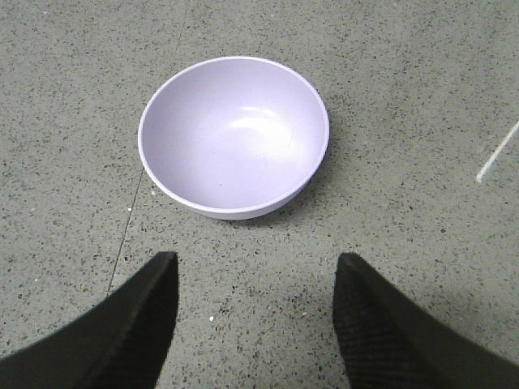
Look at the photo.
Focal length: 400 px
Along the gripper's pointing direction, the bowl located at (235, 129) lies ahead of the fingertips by 0.231 meters.
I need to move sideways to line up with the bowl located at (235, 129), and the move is 0.018 meters to the left.
